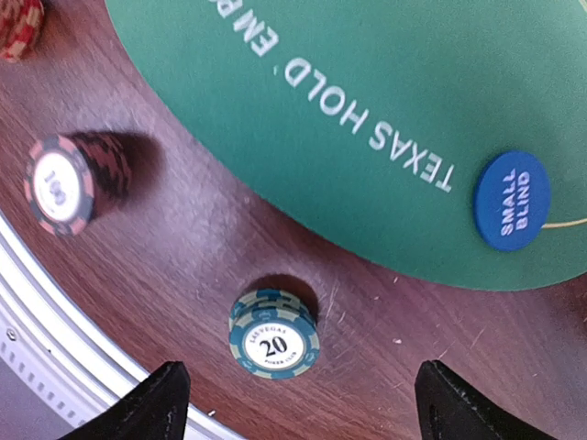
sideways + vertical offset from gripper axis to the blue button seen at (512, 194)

right by 9.8 centimetres, up by 4.8 centimetres

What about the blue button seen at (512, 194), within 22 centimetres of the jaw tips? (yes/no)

yes

